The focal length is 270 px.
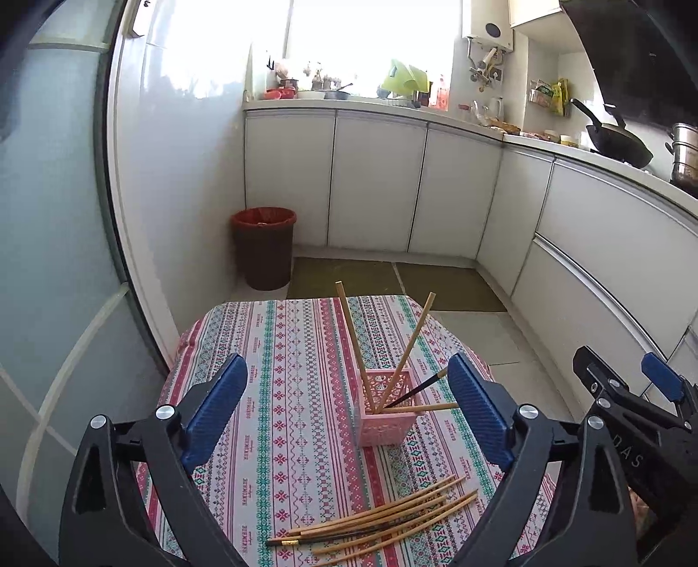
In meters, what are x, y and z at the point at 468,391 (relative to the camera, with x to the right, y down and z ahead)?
(0.046, 0.041, 0.091)

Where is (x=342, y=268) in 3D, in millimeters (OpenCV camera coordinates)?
(-31, -78, 1301)

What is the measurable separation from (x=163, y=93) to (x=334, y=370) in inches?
28.21

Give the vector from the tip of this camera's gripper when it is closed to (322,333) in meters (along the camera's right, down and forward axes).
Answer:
(-0.053, 0.063, 0.405)

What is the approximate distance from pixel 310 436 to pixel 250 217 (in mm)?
972

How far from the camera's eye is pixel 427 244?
131.6cm

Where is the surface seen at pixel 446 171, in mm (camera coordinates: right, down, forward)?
(451, -525, 1105)

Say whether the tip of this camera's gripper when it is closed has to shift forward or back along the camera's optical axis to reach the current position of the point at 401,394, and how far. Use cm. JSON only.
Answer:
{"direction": "forward", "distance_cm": 22.7}

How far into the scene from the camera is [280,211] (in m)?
1.125

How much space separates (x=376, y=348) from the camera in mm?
515

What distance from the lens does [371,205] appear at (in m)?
1.197

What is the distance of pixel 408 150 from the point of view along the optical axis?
1058 millimetres

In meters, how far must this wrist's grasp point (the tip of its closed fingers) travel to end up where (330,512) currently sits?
0.281

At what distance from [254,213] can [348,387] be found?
927 mm

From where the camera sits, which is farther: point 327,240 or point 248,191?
point 327,240

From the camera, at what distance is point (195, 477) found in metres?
0.254

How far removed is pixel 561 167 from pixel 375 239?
91.3 centimetres

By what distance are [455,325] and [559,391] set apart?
0.511 meters

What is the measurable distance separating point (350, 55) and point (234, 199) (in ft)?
4.000

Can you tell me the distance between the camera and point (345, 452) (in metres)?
0.332

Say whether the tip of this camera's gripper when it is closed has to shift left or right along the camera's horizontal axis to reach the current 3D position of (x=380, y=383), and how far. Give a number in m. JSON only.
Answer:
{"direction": "right", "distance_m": 0.043}

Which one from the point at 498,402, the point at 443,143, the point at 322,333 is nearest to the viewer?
the point at 498,402

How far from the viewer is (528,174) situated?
2.847 feet

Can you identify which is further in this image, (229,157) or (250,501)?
(229,157)

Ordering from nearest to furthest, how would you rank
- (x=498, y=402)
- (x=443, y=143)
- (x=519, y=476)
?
(x=519, y=476)
(x=498, y=402)
(x=443, y=143)

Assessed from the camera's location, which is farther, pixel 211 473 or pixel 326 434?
pixel 326 434

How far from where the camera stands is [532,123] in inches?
43.62
